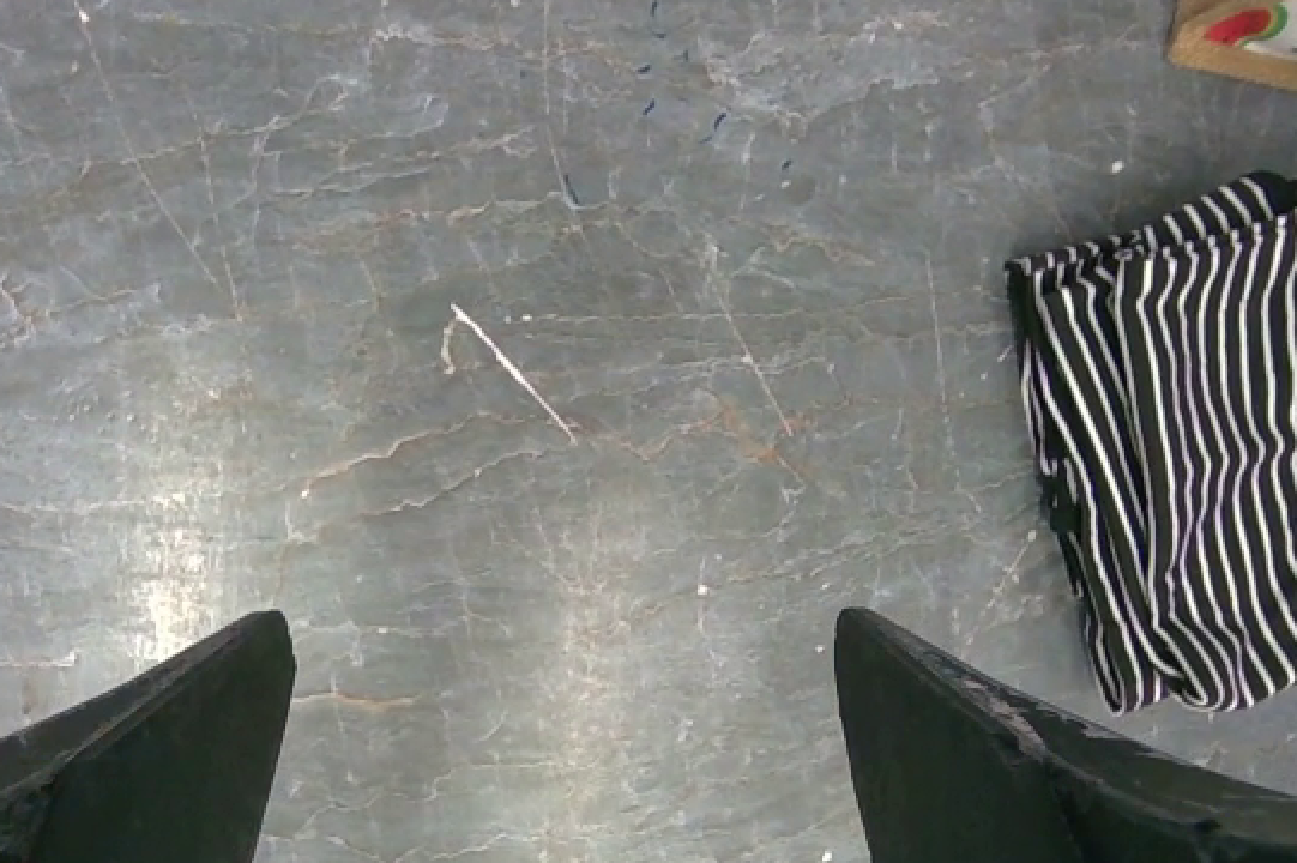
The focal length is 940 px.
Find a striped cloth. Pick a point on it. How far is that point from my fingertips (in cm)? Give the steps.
Where the fingertips would meet: pixel (558, 629), depth ≈ 14.9 cm
Striped cloth: pixel (1195, 466), depth ≈ 37.0 cm
Forward = object depth - fingertip depth = 37.0 - 14.9 = 22.1 cm
Right of the fingertips ≈ 25.1 cm
Down from the fingertips ≈ -3.6 cm
Straight-line distance = √(forward² + right² + down²) = √(22.1² + 25.1² + (-3.6)²) = 33.6 cm
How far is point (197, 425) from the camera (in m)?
0.33
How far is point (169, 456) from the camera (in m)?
0.33
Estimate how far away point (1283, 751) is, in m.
0.46
